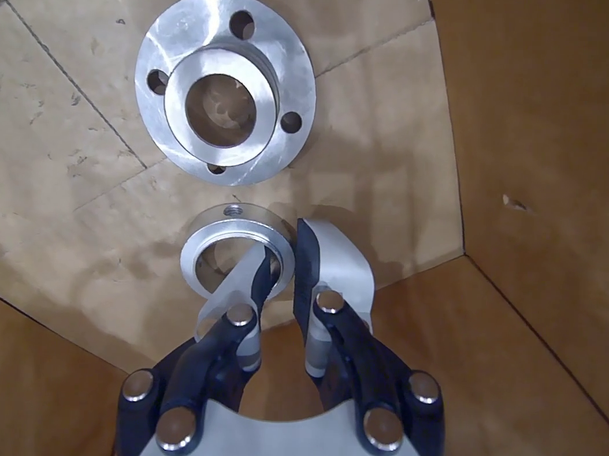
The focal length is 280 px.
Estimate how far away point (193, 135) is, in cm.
8.6
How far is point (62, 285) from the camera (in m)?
0.132
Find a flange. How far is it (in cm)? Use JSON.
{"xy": [215, 48], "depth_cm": 7.4}
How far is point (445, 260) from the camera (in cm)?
15.2
